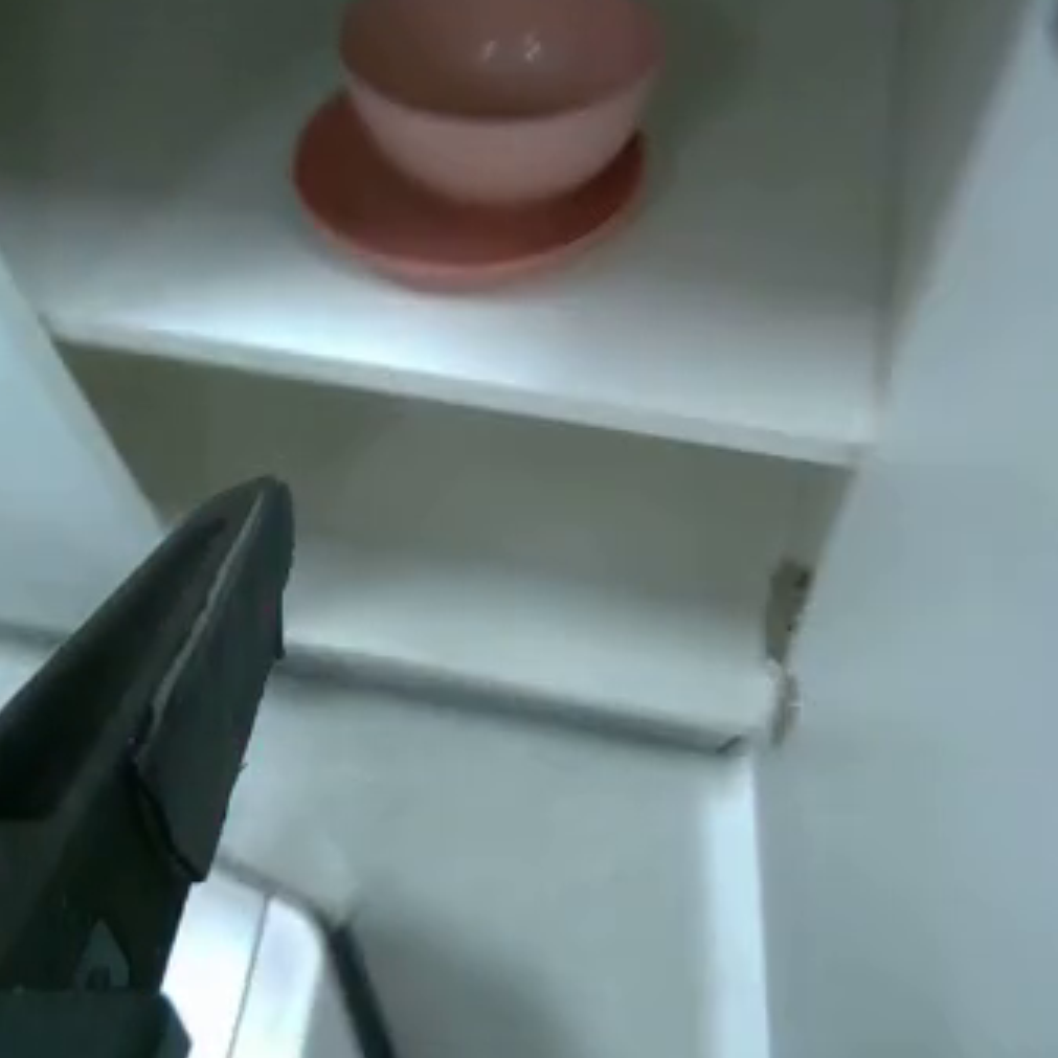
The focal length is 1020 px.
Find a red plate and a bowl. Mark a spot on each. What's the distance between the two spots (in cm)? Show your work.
Red plate: pixel (450, 246), depth ≈ 46.9 cm
Bowl: pixel (500, 67), depth ≈ 50.5 cm
Difference across the image ≈ 10.2 cm
Depth difference = 50.5 − 46.9 = 3.6 cm
Straight-line distance = √(difference across the image² + depth difference²) = √(10.2² + 3.6²) = 10.8 cm
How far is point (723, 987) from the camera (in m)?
0.69
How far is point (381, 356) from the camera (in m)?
0.45
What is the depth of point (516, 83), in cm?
50.7
